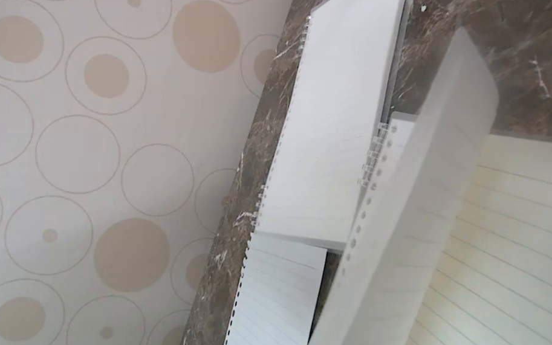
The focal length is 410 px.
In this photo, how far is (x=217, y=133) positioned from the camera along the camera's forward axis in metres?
0.67

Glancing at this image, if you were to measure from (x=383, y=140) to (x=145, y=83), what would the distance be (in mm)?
453

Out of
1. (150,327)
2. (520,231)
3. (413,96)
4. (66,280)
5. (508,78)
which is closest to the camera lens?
(520,231)

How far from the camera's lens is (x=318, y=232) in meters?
0.32

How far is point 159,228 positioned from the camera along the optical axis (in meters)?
0.65

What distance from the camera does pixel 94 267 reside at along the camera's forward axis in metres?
0.62

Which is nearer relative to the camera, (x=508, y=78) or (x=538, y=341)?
(x=538, y=341)

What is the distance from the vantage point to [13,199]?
1.909 feet

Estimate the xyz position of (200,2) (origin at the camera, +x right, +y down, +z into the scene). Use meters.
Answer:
(-0.116, -0.251, 0.648)

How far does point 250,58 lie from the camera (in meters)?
0.68

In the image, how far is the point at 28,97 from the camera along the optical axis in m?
0.58

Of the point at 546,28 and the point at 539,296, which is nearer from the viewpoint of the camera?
the point at 539,296

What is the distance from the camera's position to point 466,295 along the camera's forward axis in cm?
18.4

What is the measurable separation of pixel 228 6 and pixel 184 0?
7.0 centimetres

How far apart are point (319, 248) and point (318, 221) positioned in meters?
0.02

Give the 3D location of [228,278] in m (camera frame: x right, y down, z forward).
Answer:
(-0.055, 0.119, 0.502)

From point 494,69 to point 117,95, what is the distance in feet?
1.77

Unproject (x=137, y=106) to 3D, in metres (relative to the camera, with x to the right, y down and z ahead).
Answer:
(-0.203, -0.093, 0.627)

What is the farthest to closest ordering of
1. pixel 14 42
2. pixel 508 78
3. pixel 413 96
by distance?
pixel 14 42 > pixel 413 96 > pixel 508 78

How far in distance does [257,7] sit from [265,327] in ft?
1.64

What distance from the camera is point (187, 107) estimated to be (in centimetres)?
65.1

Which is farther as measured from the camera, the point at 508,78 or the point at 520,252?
the point at 508,78

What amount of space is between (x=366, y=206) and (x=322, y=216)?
57mm
